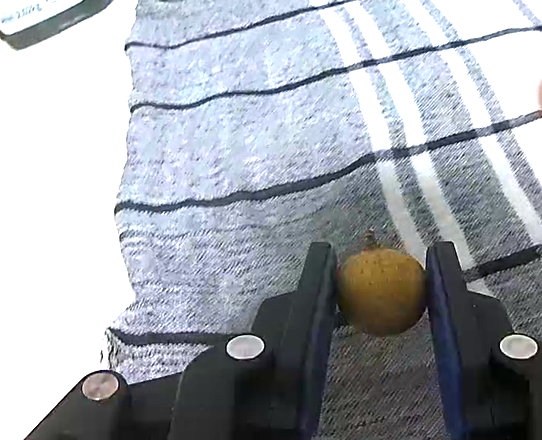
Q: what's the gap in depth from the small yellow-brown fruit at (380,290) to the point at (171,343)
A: Close to 0.069 m.
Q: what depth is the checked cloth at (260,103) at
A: I'd estimate 0.235 m.
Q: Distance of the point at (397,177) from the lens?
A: Approximately 0.196 m.
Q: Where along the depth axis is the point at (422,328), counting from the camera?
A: I'd estimate 0.161 m.
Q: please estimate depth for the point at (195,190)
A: 0.214 m from the camera.
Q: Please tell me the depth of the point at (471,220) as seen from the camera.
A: Close to 0.178 m.
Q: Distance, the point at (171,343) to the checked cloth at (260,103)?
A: Somewhere around 0.122 m.
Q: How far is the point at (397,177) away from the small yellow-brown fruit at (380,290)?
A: Roughly 0.097 m in a straight line.
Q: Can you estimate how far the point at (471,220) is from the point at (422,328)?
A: ~0.049 m
